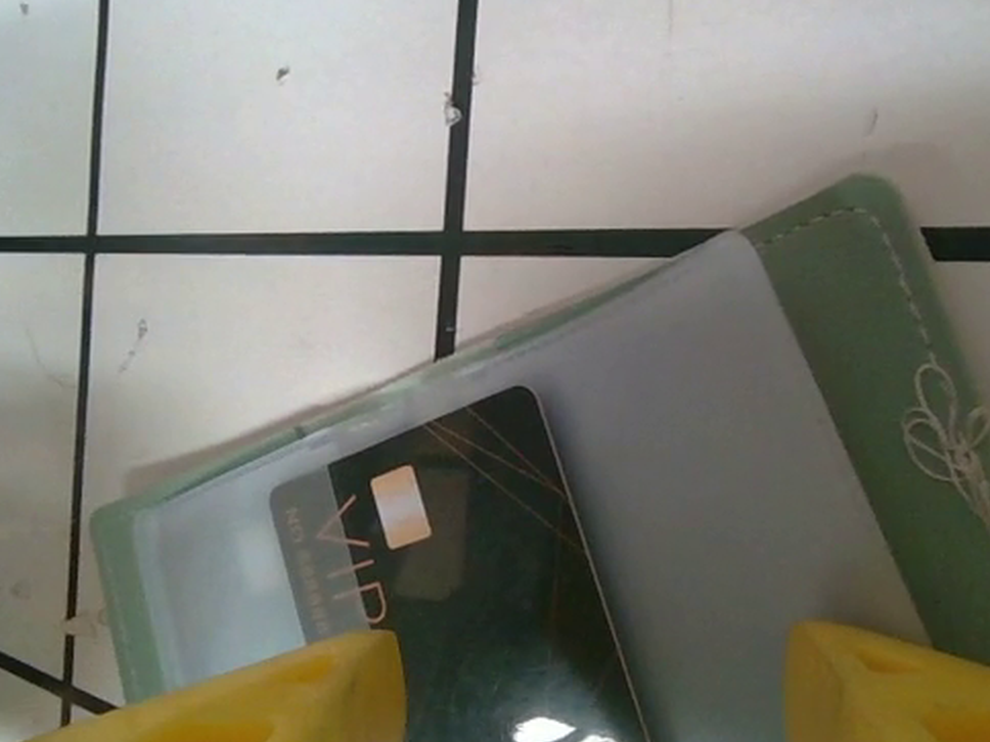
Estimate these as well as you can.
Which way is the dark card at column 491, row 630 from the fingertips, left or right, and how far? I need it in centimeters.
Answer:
Left: 1.3 cm.
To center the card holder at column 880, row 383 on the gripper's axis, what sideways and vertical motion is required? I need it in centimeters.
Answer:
Right: 3.4 cm; up: 2.9 cm.
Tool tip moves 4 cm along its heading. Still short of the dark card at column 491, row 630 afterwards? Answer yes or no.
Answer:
No.
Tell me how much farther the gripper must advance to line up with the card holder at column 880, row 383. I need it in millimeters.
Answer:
17 mm.
